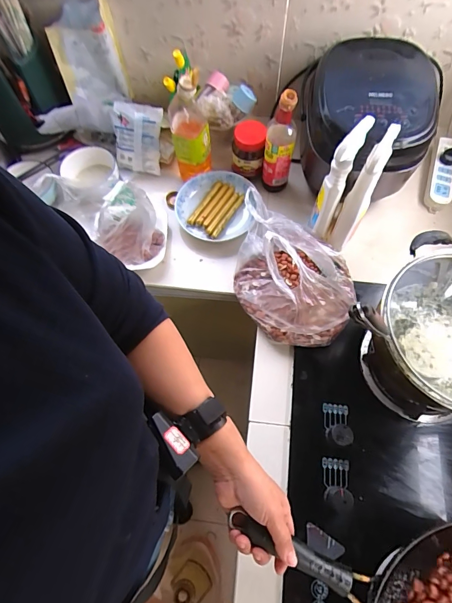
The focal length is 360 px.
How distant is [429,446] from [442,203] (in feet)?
1.74

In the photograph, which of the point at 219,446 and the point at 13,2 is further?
the point at 13,2

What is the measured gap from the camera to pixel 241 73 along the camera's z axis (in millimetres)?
881

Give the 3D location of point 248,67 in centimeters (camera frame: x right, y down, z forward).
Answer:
(5.3, -56.3, 86.6)

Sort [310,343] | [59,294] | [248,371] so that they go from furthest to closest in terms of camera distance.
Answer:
[248,371] > [310,343] > [59,294]

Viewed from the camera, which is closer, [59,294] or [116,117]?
[59,294]

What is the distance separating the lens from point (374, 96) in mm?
664

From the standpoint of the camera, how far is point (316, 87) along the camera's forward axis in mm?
789

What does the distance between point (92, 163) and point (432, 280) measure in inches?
31.30

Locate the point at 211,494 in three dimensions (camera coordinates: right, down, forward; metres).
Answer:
(-0.054, 0.699, 1.304)

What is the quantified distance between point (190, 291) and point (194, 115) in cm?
36.8

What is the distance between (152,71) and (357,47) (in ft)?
1.63

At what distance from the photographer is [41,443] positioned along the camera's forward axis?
0.700 feet

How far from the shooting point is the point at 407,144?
65.5 centimetres

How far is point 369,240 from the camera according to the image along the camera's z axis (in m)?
0.80

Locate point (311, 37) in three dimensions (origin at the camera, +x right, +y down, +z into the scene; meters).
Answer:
(0.185, -0.568, 0.775)

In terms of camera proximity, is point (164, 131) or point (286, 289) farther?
point (164, 131)

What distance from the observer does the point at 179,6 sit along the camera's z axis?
775 millimetres

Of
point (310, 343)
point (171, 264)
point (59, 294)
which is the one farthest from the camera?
point (171, 264)

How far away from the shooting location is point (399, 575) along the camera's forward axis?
1.655 ft

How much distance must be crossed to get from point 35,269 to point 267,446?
1.773 feet

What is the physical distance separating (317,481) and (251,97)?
0.82m

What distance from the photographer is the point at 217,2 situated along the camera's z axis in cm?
75.0
